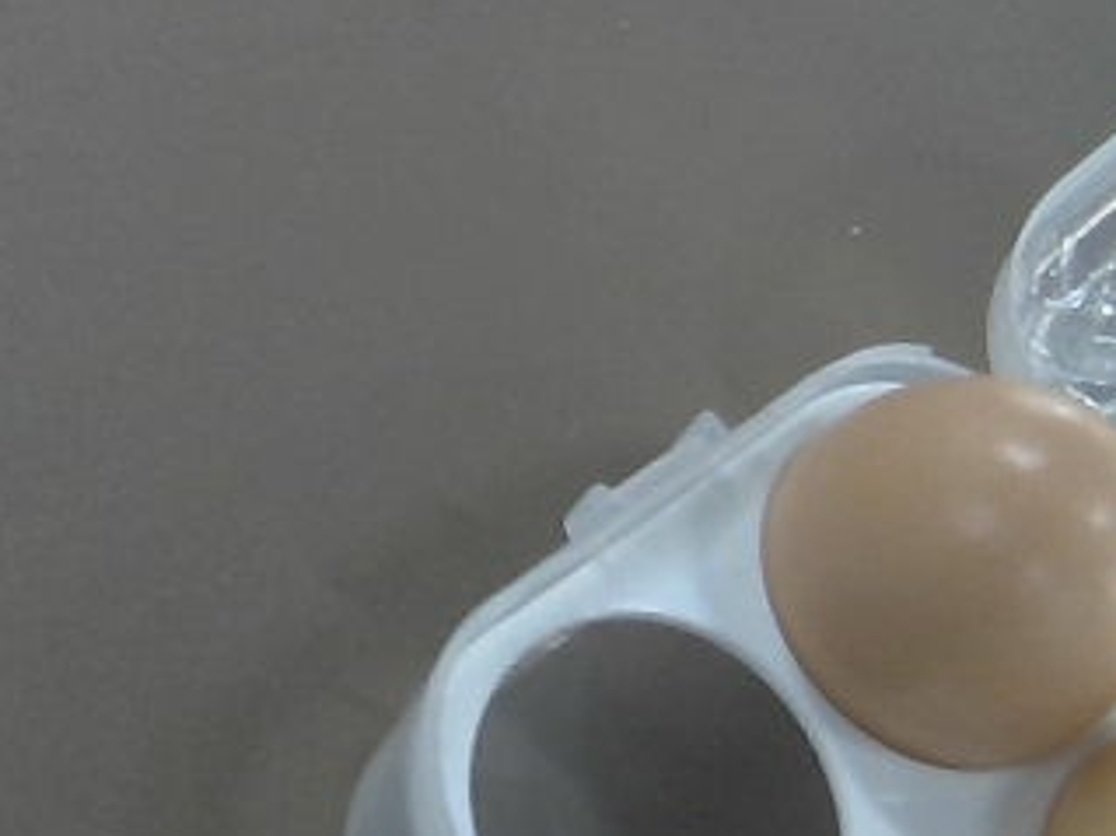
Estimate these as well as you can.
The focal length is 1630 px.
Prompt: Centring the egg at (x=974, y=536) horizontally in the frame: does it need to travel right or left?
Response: left

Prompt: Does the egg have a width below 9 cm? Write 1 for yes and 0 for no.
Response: 1

